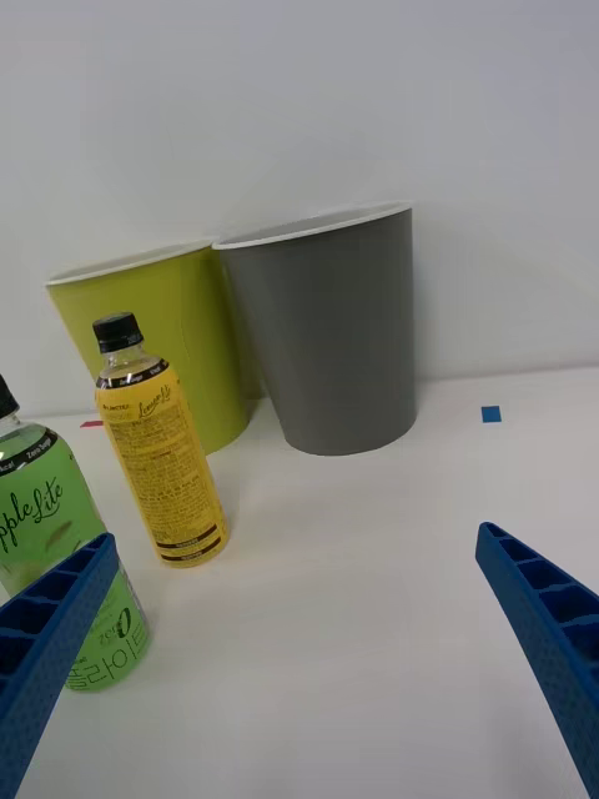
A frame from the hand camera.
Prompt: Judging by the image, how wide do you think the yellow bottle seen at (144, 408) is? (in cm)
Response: About 5.9 centimetres.

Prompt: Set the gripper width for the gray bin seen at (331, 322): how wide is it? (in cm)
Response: About 15.9 centimetres.

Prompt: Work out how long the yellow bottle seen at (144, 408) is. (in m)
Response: About 0.207 metres.

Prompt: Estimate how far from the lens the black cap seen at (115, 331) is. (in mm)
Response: About 341 millimetres.

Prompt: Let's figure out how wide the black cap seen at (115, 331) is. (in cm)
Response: About 2.9 centimetres.

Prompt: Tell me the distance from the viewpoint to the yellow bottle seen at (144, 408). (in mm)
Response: About 345 millimetres.

